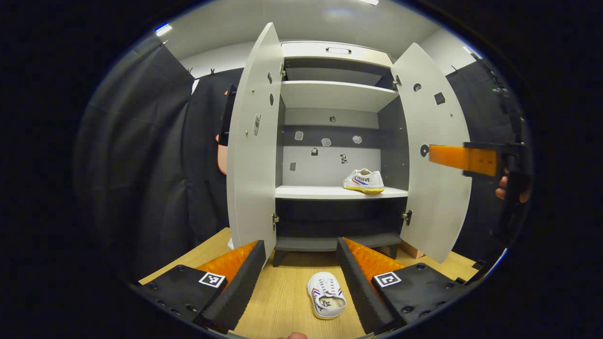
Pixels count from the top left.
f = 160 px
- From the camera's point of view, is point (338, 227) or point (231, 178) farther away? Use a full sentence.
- As for point (231, 178) and point (338, 227), the farther away is point (338, 227).
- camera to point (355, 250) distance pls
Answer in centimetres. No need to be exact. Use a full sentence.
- In camera coordinates, point (355, 250) has a depth of 11 centimeters.
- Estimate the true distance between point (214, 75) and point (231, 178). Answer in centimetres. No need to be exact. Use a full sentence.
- The direct distance between point (214, 75) and point (231, 178) works out to 126 centimeters.
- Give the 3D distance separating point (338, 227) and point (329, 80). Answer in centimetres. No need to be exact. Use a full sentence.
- Taking depth into account, point (338, 227) and point (329, 80) are 81 centimeters apart.
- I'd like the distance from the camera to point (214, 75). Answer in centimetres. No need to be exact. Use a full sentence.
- Point (214, 75) appears at a camera distance of 88 centimeters.
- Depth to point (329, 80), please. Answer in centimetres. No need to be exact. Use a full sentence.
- In camera coordinates, point (329, 80) has a depth of 67 centimeters.
